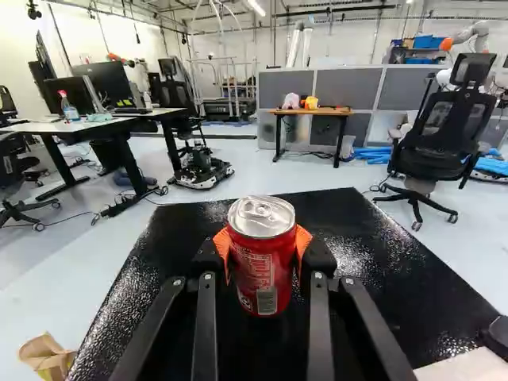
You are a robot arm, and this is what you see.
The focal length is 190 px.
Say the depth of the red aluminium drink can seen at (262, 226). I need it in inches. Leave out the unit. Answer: 5
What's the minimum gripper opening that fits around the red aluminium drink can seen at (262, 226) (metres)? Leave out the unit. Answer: 0.05
